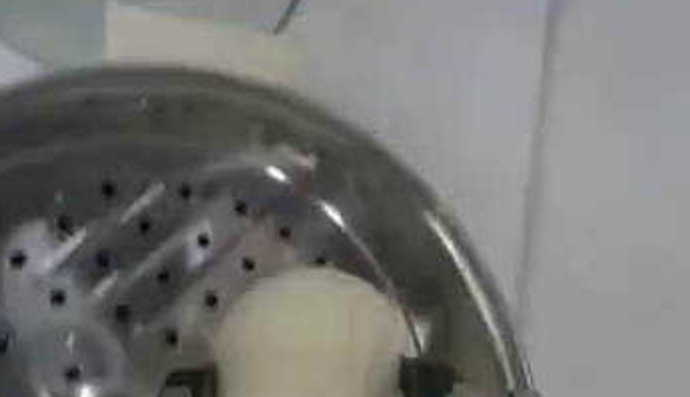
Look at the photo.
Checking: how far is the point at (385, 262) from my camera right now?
roughly 30.9 cm

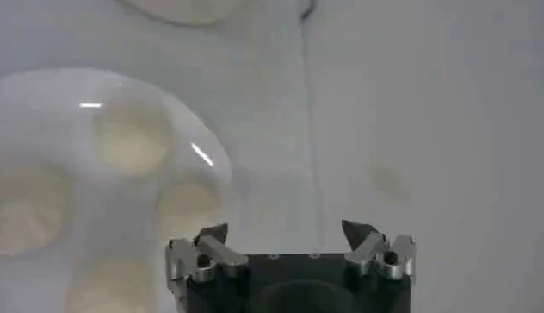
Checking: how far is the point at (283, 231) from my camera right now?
roughly 45.7 cm

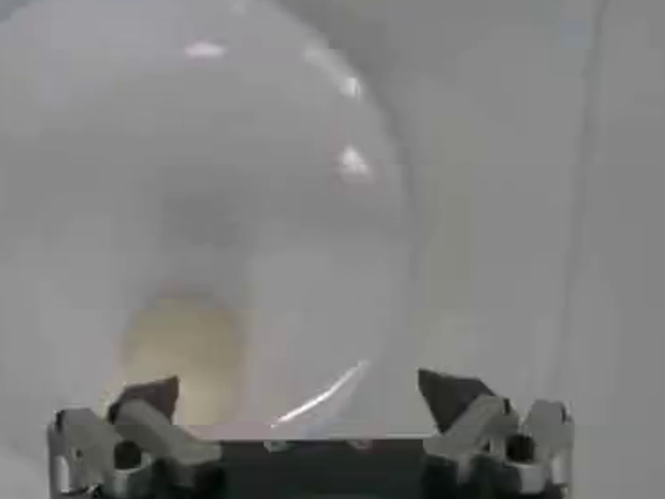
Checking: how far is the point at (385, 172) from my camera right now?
roughly 41.5 cm

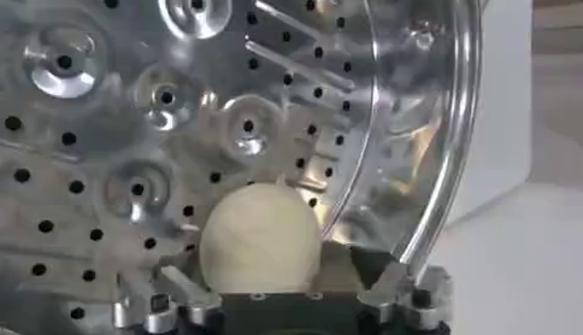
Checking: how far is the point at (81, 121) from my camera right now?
roughly 18.4 cm

